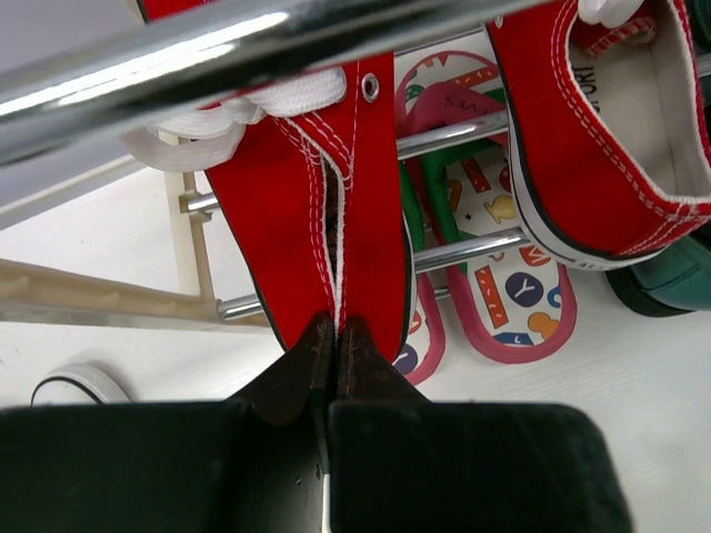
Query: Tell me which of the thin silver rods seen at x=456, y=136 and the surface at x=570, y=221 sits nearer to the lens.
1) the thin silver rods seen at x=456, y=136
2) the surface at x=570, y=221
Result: 2)
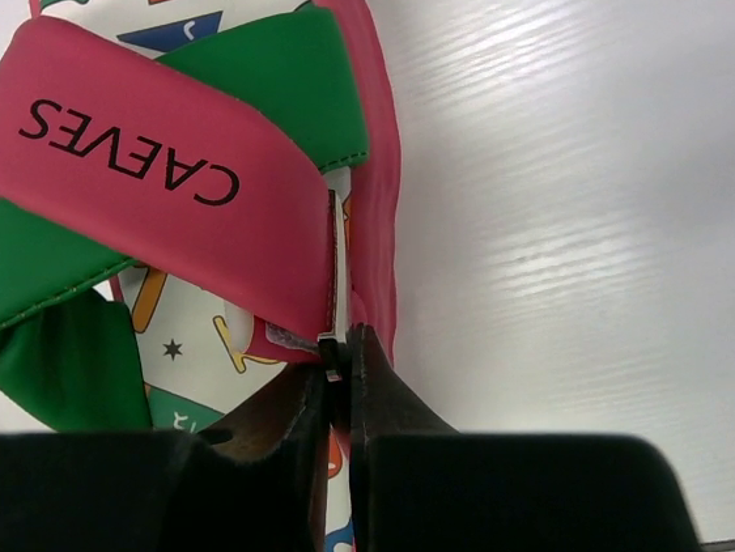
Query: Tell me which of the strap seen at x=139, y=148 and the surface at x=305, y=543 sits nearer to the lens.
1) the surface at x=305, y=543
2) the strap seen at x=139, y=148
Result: 1)
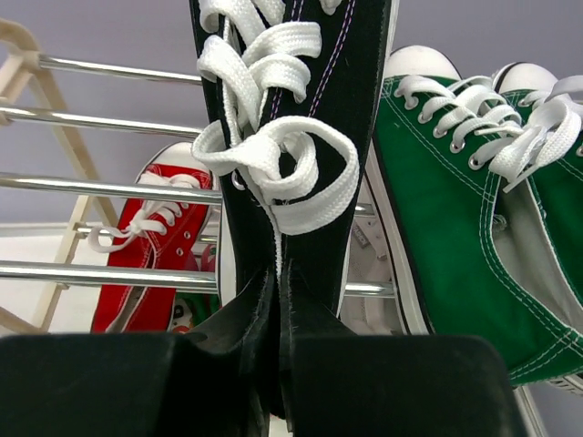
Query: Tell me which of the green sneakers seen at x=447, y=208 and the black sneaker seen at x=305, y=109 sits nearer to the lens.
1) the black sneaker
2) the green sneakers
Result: 1)
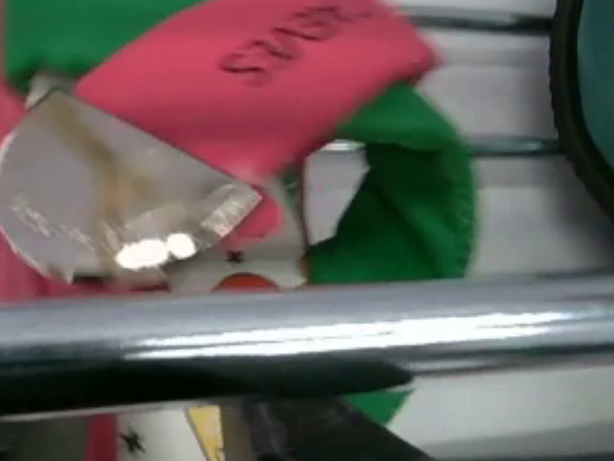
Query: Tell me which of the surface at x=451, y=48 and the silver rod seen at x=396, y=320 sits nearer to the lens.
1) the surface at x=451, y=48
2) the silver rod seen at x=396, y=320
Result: 2)
